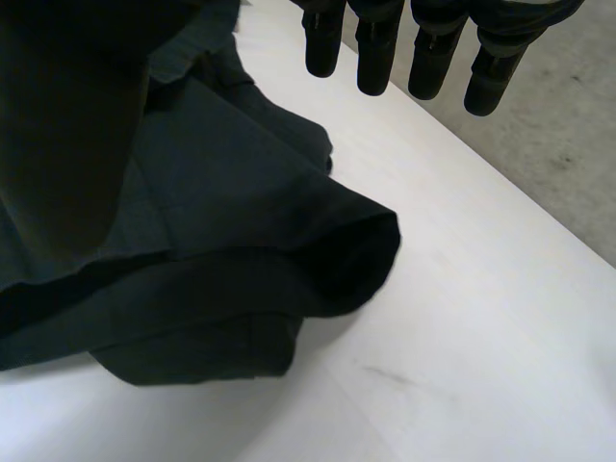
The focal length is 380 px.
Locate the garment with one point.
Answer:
(222, 211)

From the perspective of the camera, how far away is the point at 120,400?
0.628 feet

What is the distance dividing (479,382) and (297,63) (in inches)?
19.28

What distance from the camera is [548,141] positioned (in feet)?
1.919

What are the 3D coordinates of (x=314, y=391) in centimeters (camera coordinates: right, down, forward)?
(0.6, 10.0, 23.2)

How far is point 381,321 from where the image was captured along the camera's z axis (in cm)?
29.3

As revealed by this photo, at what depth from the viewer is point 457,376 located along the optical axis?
28.4cm

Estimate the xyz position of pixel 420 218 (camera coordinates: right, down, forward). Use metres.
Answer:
(0.128, -0.011, 0.421)

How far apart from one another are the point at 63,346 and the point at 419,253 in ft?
0.994

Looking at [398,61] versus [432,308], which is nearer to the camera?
[432,308]

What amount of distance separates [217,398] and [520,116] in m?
0.619

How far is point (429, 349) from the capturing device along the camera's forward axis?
29.1cm

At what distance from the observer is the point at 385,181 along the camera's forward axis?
44.5 cm

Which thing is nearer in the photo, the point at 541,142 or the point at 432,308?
the point at 432,308

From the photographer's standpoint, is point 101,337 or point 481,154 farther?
point 481,154

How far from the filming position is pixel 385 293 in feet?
1.039

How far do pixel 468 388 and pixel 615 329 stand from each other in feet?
0.927

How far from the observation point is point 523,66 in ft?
1.905
